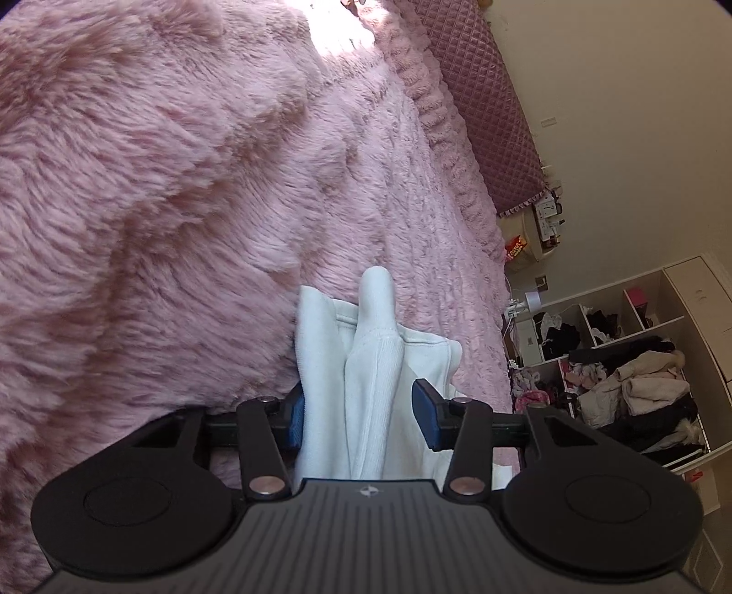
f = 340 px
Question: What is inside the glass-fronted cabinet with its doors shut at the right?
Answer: It's open shelving, holding clothes.

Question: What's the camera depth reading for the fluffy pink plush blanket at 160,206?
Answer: 3.3 inches

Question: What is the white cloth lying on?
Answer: A fluffy pink blanket.

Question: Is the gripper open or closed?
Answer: The gripper is partly open, with white fabric between its fingers.

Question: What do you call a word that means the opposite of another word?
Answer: An antonym.

